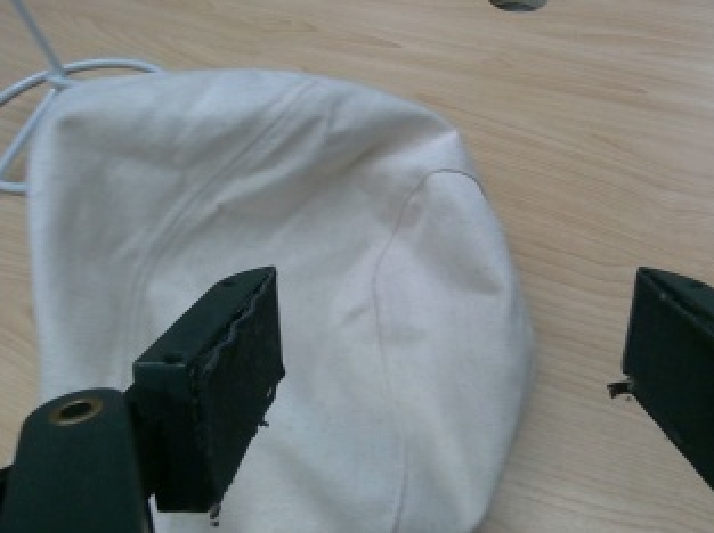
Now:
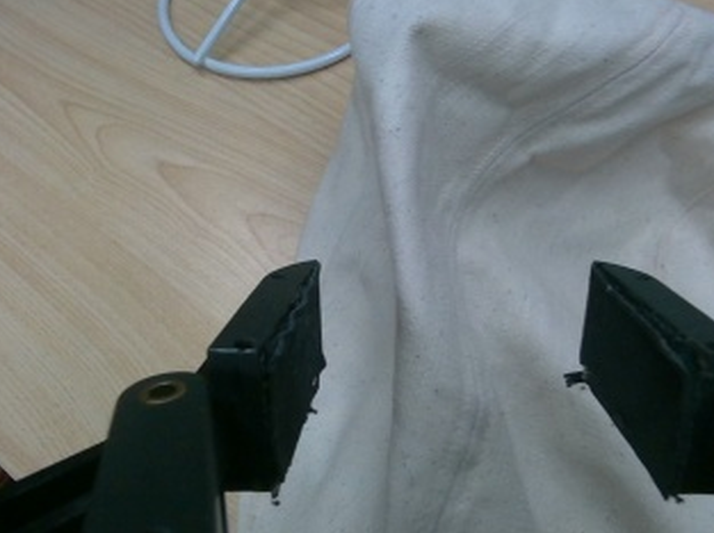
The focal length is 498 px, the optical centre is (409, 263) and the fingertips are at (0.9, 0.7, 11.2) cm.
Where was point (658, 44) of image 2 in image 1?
[287, 106]
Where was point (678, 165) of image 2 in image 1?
[374, 197]
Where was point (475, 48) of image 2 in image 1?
[124, 129]
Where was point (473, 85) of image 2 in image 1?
[138, 157]
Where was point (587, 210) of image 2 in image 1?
[300, 245]
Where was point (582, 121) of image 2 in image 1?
[252, 172]
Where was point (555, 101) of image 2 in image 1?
[218, 160]
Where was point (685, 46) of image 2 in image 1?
[314, 105]
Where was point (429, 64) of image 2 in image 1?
[88, 146]
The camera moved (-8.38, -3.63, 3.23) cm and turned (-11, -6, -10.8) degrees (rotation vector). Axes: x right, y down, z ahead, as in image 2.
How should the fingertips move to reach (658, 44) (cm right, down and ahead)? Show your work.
Same point in image 1: (287, 106)
Lens distortion: small
Without the rotation = (287, 106) rotated by (11, 6, 10.8) degrees = (376, -20)
Disparity in x = 376 - 658 = -282 px
Pixels from centre = 376 - 409 = -33 px
Depth = (focal length * move right - pixels from centre * move ahead) / disparity = (498 * (-8.38) - (-33) * 3.23) / (-282) = (-4173.24 - (-106.59)) / (-282) = -4066.65 / (-282) = 14.4 cm
Right of the camera = (x - centre x) * depth / focal length = (658 - 409) * 14.4 / 498 = 7.2 cm
Down from the camera = (y - centre y) * depth / focal length = (44 - 263) * 14.4 / 498 = -6.3 cm
Offset = (right, down, depth) - fingertips = (7.2, -6.3, 14.4) - (0.9, 0.7, 11.2) = (6.3, -7.0, 3.2) cm
Would closing now pinch that exact spot? no
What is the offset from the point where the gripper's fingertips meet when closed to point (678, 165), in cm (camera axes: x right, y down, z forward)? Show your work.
Same point in image 1: (374, 197)
Lens distortion: small
Without the rotation = (374, 197) rotated by (11, 6, 10.8) degrees = (449, 96)
Disparity in x = 449 - 678 = -229 px
Pixels from centre = 449 - 409 = 40 px
Depth = (focal length * move right - pixels from centre * move ahead) / disparity = (498 * (-8.38) - 40 * 3.23) / (-229) = (-4173.24 - 129.2) / (-229) = -4302.44 / (-229) = 18.8 cm
Right of the camera = (x - centre x) * depth / focal length = (678 - 409) * 18.8 / 498 = 10.2 cm
Down from the camera = (y - centre y) * depth / focal length = (165 - 263) * 18.8 / 498 = -3.7 cm
Offset = (right, down, depth) - fingertips = (10.2, -3.7, 18.8) - (0.9, 0.7, 11.2) = (9.3, -4.4, 7.6) cm
Would closing now pinch that exact spot? no
